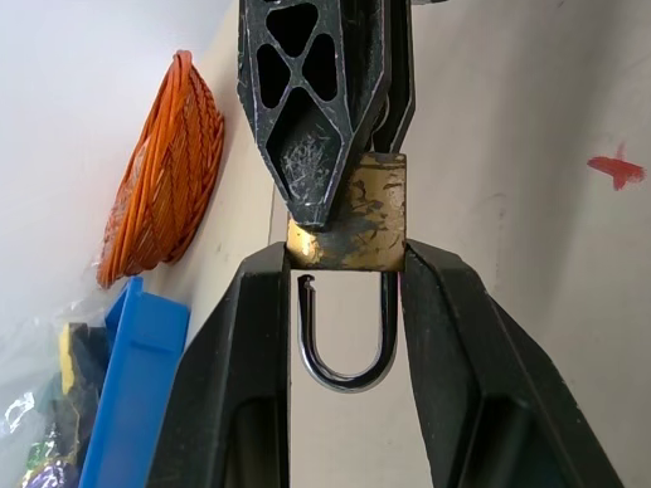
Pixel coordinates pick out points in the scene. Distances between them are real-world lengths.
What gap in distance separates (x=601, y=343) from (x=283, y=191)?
7.8cm

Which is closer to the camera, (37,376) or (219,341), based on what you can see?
(219,341)

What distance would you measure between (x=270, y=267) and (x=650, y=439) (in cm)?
8.2

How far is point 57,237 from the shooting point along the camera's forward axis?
1.919ft

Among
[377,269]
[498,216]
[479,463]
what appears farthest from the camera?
[498,216]

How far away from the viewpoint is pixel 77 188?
0.620 metres

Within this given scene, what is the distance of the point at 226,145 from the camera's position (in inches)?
18.85

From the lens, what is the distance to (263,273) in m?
0.078

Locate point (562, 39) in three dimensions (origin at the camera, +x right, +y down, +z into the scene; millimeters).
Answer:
(72, -63, 151)

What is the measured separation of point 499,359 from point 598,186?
3.18 inches

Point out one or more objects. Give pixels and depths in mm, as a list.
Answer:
- brass padlock [353, 215]: 90 mm

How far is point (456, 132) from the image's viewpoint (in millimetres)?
179

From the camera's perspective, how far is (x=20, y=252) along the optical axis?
0.562 meters

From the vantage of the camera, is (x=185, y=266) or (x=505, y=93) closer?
(x=505, y=93)

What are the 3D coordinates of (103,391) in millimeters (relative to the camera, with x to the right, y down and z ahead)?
(-164, 109, 358)

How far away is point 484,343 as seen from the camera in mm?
66

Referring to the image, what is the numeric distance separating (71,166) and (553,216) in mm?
639

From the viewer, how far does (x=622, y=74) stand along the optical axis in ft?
0.424
